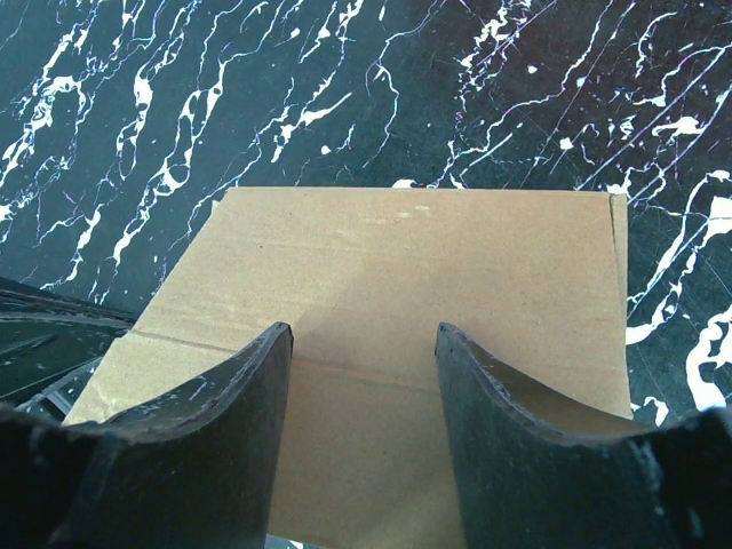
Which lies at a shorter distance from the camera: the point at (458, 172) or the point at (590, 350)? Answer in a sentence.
For the point at (458, 172) versus the point at (590, 350), closer to the camera is the point at (590, 350).

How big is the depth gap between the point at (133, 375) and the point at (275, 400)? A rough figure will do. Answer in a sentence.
Behind the point at (275, 400), at a greater camera distance, sits the point at (133, 375), by 30 mm.

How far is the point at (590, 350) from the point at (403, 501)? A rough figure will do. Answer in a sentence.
Measured point to point, the point at (590, 350) and the point at (403, 501) are 76 mm apart.

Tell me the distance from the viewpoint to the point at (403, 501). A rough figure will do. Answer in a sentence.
Along the camera's viewing axis, the point at (403, 501) is 125 mm out.

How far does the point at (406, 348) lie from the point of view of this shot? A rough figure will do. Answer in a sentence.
Measured from the camera, the point at (406, 348) is 153 mm away.

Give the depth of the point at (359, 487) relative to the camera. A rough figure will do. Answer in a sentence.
The point at (359, 487) has a depth from the camera of 129 mm.

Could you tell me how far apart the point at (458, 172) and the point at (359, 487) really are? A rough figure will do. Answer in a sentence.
A string stretched from the point at (458, 172) to the point at (359, 487) would measure 177 mm.

